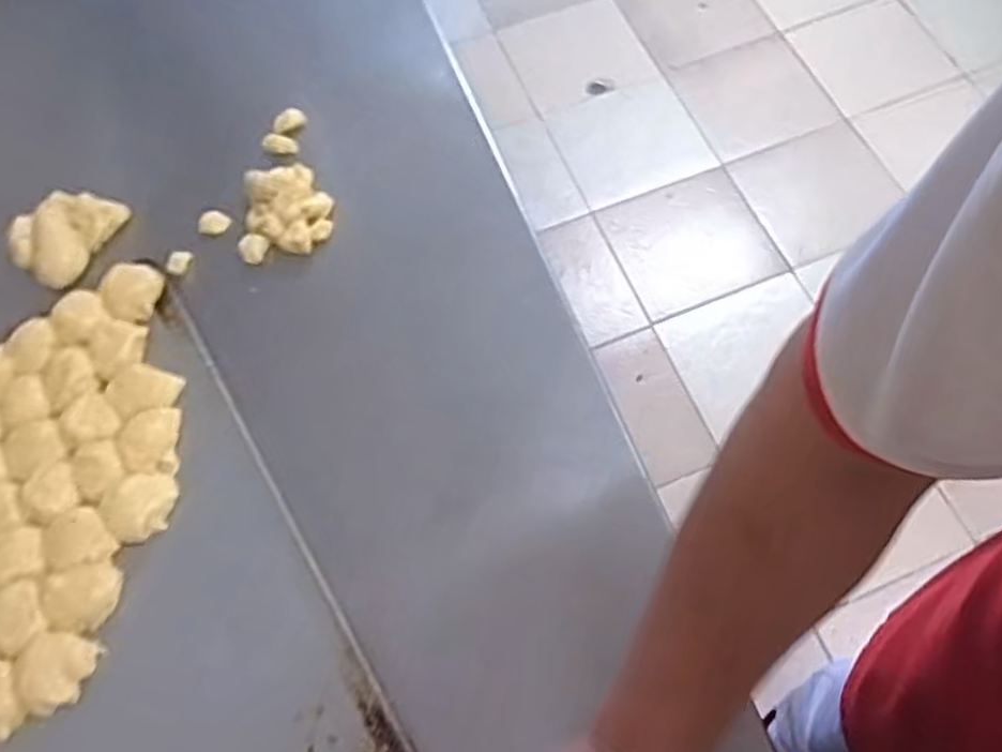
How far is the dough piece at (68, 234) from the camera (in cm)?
65.8
